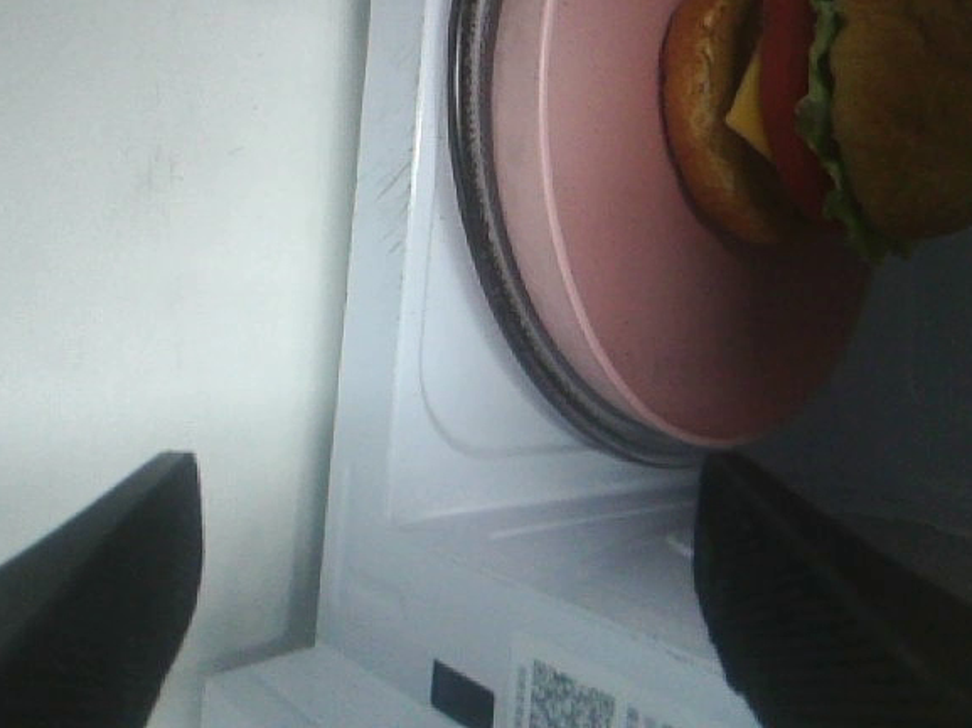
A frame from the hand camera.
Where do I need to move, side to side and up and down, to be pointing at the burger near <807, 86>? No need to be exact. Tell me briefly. About 104 mm to the right and 40 mm up.
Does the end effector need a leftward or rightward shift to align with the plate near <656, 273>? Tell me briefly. My answer: right.
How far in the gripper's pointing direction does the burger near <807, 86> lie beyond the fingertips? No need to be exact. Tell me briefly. Still 142 mm.
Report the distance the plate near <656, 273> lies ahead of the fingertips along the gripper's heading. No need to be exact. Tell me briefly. 160 mm.
